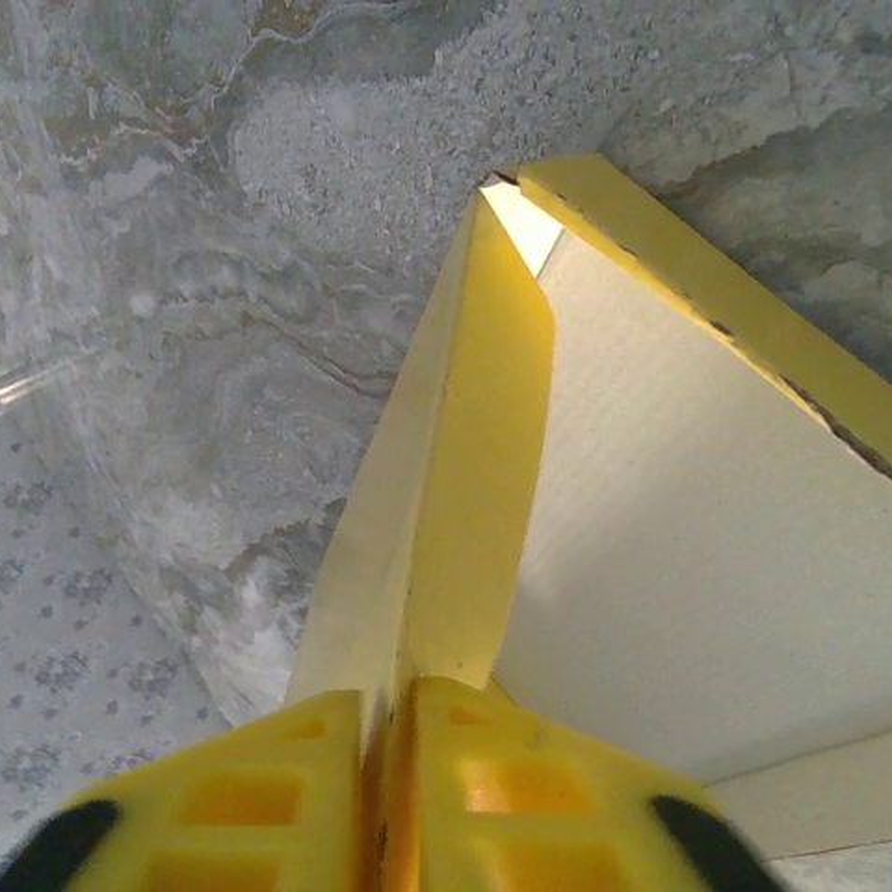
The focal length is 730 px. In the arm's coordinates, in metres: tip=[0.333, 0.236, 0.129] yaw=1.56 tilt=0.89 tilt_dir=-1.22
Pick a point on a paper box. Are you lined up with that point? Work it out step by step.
Paper box: at (673, 558)
Where the gripper would land if lowered vertically: (769, 390)
Error right in the image ≈ -0.005 m
Error up in the image ≈ -0.056 m
Image right, in the arm's axes = (cos(yaw), sin(yaw)) = (cos(1.56), sin(1.56)) = (0.011, 1.000)
Image up, in the arm's axes = (-sin(yaw), cos(yaw)) = (-1.000, 0.011)
Move = error right · image right + error up · image up = -0.005 · (0.011, 1.000) + (-0.056) · (-1.000, 0.011) = (0.056, -0.006) m
Goal = tip + move = (0.333, 0.236) + (0.056, -0.006) = (0.389, 0.230) m
Length of the move = √(0.056² + (-0.006)²) = 0.056 m
Lined up (within 0.02 m)? 0.056 ≥ 0.02, so no
